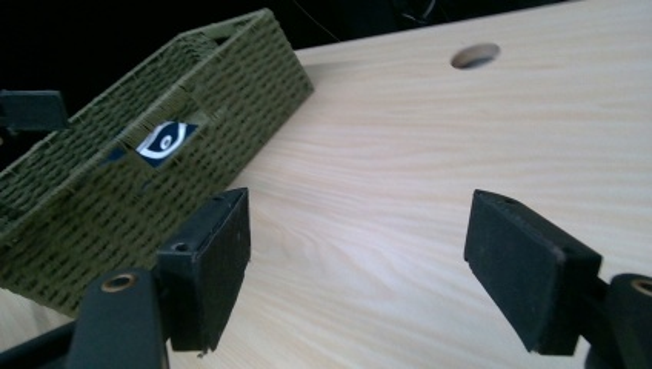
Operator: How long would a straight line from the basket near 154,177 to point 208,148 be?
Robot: I get 0.065 m.
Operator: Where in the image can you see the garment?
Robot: I can't see the garment here.
